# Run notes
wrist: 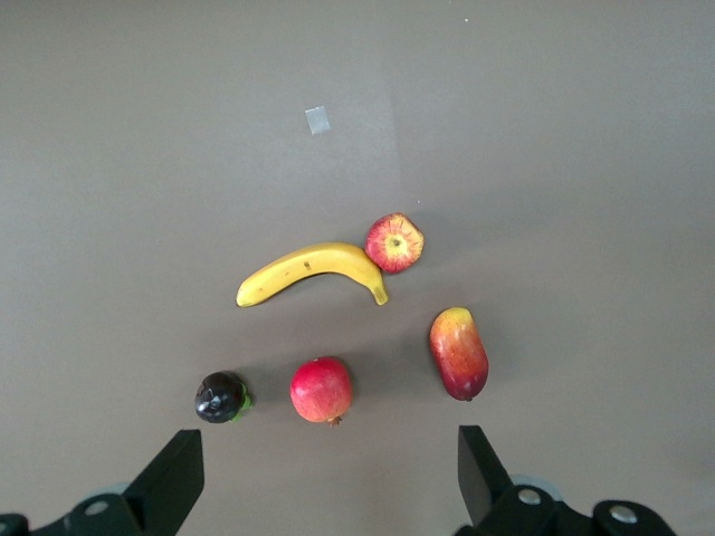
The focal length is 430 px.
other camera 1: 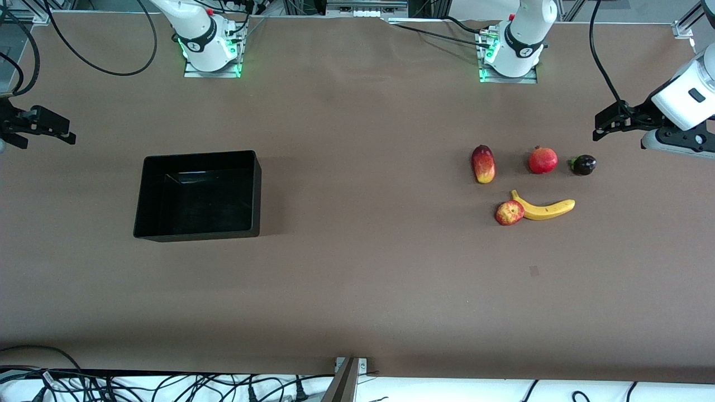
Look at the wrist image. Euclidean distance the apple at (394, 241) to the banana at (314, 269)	10.3cm
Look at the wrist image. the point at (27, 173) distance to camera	53.4cm
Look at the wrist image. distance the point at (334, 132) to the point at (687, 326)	54.4cm
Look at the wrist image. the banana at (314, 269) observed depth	52.7cm
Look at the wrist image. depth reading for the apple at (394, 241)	49.8cm
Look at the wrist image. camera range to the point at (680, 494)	63.3cm
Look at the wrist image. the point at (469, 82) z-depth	53.3cm
